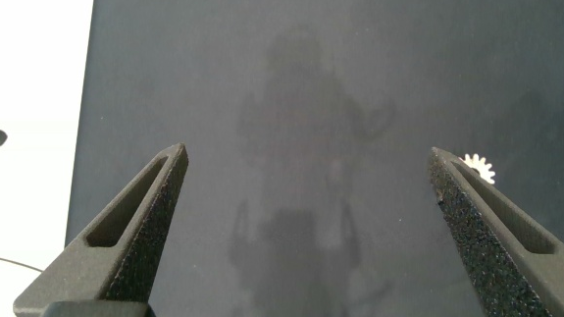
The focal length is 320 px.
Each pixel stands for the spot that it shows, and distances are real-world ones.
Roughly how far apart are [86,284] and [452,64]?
1.263 feet

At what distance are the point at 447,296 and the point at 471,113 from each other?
0.192m

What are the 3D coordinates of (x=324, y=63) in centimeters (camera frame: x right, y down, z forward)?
(4.7, -10.5, 35.4)

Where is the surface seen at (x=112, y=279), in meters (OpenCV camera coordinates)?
(-0.037, 0.026, 0.067)

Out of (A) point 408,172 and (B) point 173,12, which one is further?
(B) point 173,12

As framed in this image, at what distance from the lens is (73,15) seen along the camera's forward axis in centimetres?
37.4

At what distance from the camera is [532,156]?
33.0cm

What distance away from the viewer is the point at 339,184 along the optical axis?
13.17 inches

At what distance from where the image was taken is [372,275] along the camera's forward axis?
32.0 centimetres

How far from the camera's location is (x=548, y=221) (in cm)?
32.0

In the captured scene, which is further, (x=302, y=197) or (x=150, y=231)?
(x=302, y=197)

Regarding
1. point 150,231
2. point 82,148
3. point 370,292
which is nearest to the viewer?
point 150,231

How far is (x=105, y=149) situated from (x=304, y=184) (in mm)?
222

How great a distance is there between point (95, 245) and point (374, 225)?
290 mm

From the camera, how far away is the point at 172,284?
1.073 ft

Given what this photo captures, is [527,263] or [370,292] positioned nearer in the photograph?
[527,263]

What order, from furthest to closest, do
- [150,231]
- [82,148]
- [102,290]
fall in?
[82,148]
[150,231]
[102,290]

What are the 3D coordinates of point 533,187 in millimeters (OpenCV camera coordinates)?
(259, 30, 325)

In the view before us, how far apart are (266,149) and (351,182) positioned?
97 mm

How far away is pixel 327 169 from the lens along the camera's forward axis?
337mm

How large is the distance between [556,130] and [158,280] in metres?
0.446

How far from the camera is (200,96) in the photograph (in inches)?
13.93

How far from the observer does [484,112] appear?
0.339 m
